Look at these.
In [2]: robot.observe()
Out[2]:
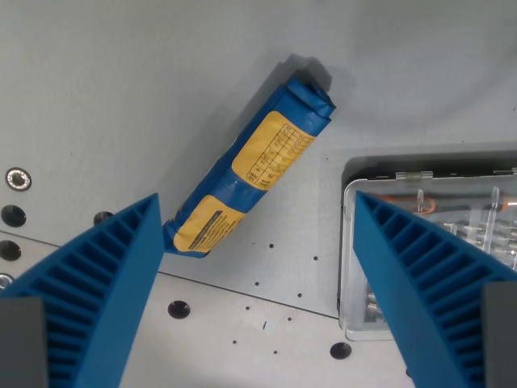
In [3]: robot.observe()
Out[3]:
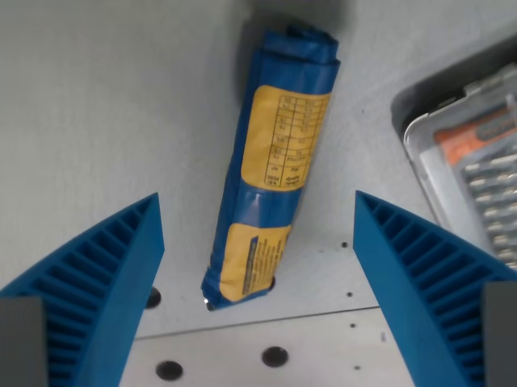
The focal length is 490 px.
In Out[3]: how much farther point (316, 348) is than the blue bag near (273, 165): 9.2 centimetres.
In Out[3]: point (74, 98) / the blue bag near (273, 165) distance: 10.4 centimetres.
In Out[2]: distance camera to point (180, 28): 30.3 centimetres.
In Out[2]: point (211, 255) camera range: 37.5 centimetres.
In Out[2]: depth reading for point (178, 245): 33.8 centimetres.
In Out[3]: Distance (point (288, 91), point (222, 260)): 9.6 centimetres.
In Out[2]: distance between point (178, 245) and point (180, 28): 14.2 centimetres.
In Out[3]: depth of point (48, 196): 26.6 centimetres.
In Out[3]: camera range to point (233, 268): 25.6 centimetres.
